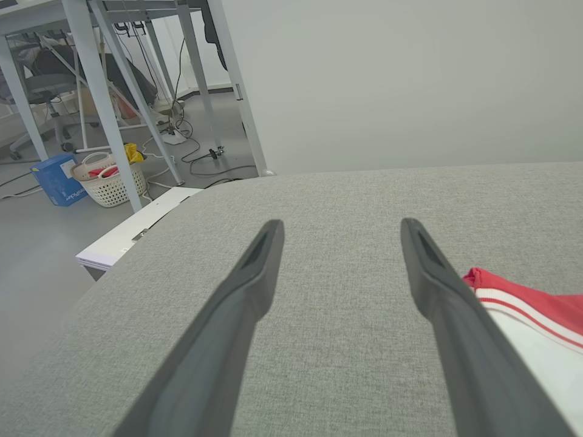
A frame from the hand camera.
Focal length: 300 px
Tell me how far into the scene the white basket at <109, 182> sits, measured from the camera. In mm, please. Leave out the unit.
=> 1332
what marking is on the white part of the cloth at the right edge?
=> a thin red stripe
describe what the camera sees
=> Two dark gripper fingers are over a grey fabric-like surface with a red and white cloth at the right, a pale panel behind, and a table with a basket, a blue box and cables on the floor at the upper left.
what's the real distance the spot at <113, 379> to the spot at <560, 125>
In mm, please. Leave out the unit.
=> 746
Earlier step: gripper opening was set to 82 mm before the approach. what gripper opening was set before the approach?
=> The gripper opening was set to 82 mm.
Can you tell how far the blue box at <57, 178> is from the camera in mm? Leave out the unit.
=> 1472
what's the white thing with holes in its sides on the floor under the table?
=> It's a basket with some red and yellow items in it.
how far away is the white basket at <109, 182> from the blue box at <57, 178>
In mm, please. Leave out the unit.
=> 343
